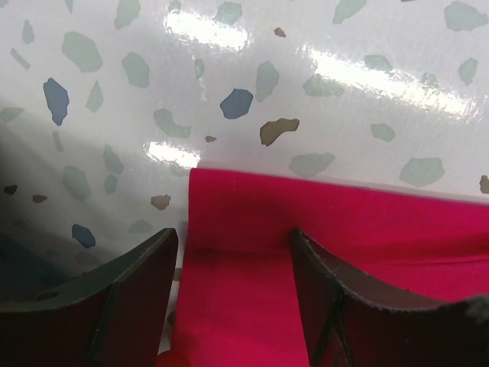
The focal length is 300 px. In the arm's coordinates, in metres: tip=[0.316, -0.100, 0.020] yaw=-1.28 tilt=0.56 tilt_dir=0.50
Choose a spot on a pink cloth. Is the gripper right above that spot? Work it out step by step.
Pink cloth: pixel (425, 245)
Where the gripper would land: (233, 232)
Offset right in the image ≈ 0.093 m
Offset up in the image ≈ -0.002 m
Image right, in the arm's axes = (cos(yaw), sin(yaw)) = (cos(-1.28), sin(-1.28)) = (0.287, -0.958)
Image up, in the arm's axes = (-sin(yaw), cos(yaw)) = (0.958, 0.287)
Move = offset right * image right + offset up * image up = 0.093 * (0.287, -0.958) + (-0.002) * (0.958, 0.287) = (0.025, -0.090) m
Target = tip + move = (0.316, -0.100) + (0.025, -0.090) = (0.341, -0.190) m
Length of the move = sqrt(0.025^2 + (-0.090)^2) = 0.093 m
Lined up (within 0.02 m)? 0.093 >= 0.02, so no
